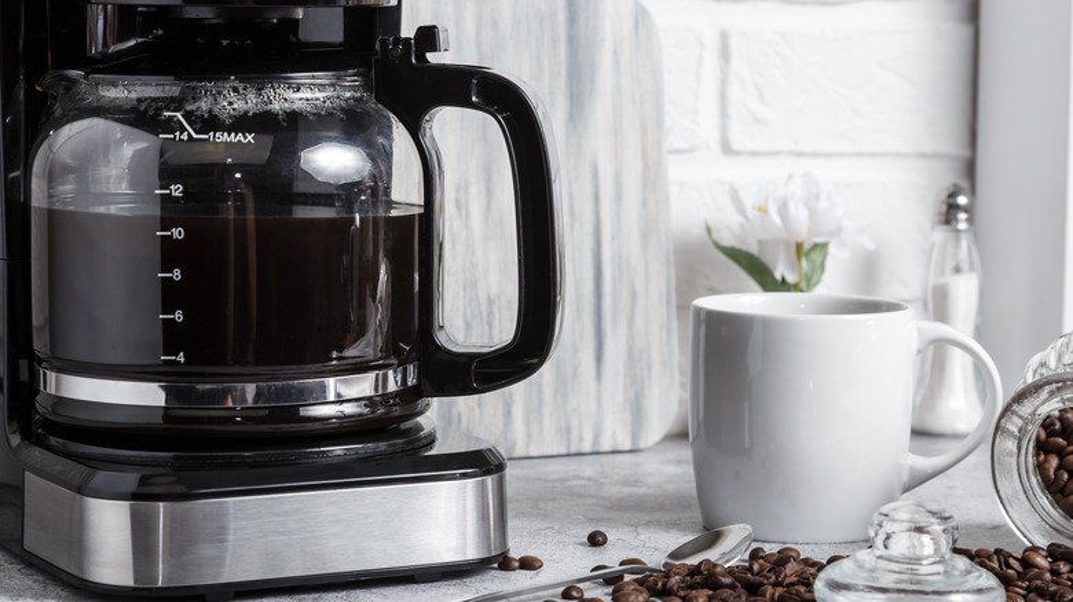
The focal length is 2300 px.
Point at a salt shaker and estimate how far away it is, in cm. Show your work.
Location: (954, 311)
Edges: (948, 432), (956, 184)
Apparent size = √((956 - 948)² + (432 - 184)²) = 248 px
Real size ≈ 12.8 cm
Depth = focal length × real size / apparent size = 2300 × 12.8 / 248 = 118.7 cm
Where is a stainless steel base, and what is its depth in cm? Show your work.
Location: (267, 532)
Edges: (24, 540), (502, 520)
Apparent size = √((502 - 24)² + (540 - 520)²) = 478 px
Real size ≈ 17.9 cm
Depth = focal length × real size / apparent size = 2300 × 17.9 / 478 = 86.1 cm
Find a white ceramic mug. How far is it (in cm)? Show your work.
Location: (810, 411)
Edges: (689, 439), (995, 370)
Apparent size = √((995 - 689)² + (439 - 370)²) = 314 px
Real size ≈ 12.9 cm
Depth = focal length × real size / apparent size = 2300 × 12.9 / 314 = 94.5 cm
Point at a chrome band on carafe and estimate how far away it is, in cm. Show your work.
Location: (227, 391)
Edges: (43, 391), (414, 385)
Apparent size = √((414 - 43)² + (391 - 385)²) = 371 px
Real size ≈ 14.1 cm
Depth = focal length × real size / apparent size = 2300 × 14.1 / 371 = 87.4 cm
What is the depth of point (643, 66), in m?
1.128
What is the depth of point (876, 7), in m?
1.208
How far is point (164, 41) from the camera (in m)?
0.890
